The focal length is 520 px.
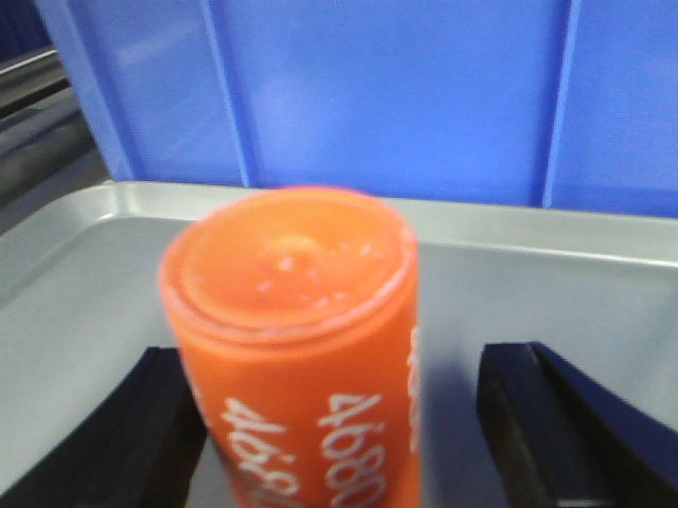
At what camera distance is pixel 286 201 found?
9.9 centimetres

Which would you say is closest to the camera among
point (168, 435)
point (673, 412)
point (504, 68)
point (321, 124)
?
point (168, 435)

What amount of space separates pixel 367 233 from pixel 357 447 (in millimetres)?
36

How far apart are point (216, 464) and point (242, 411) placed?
0.084m

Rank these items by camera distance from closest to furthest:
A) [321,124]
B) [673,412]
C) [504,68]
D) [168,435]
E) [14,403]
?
[168,435]
[673,412]
[14,403]
[504,68]
[321,124]

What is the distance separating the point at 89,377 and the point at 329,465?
0.129 m

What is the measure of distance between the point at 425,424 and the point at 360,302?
9.6cm

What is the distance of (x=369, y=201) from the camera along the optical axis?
0.096 meters

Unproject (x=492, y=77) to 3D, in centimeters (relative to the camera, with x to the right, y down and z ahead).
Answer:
(5.9, -6.1, 20.2)

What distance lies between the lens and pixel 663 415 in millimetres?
151

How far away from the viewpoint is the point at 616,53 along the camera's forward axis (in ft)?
0.613

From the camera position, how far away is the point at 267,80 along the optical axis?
228 mm

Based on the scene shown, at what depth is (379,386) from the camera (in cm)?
8.3

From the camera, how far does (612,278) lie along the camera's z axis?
19.5cm

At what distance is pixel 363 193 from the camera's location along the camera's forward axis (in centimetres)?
24.7

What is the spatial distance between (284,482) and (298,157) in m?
0.175

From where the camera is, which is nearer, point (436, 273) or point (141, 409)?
point (141, 409)

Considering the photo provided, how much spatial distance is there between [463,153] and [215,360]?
17.0 centimetres

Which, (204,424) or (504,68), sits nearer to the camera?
(204,424)

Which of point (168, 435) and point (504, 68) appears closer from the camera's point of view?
point (168, 435)

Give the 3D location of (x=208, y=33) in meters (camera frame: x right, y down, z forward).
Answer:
(-0.055, -0.086, 0.221)

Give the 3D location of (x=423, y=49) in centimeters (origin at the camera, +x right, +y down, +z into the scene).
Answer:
(3.2, -7.2, 20.3)

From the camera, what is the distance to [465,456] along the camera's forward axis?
0.486ft
